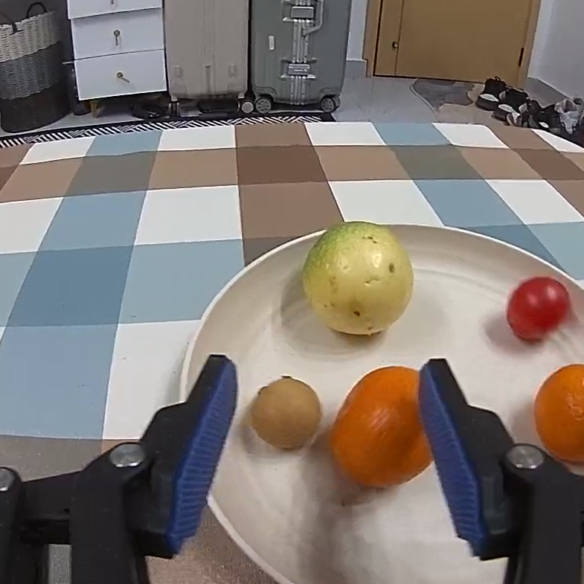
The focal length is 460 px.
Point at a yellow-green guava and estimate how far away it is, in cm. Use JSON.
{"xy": [358, 278], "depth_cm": 21.2}
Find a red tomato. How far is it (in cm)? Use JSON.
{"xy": [537, 306], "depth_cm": 23.0}
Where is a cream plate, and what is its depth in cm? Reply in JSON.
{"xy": [458, 570], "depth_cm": 14.3}
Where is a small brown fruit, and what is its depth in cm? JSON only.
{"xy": [287, 411], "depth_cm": 17.4}
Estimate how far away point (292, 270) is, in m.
0.26
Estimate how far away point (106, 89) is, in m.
1.73
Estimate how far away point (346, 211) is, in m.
0.35
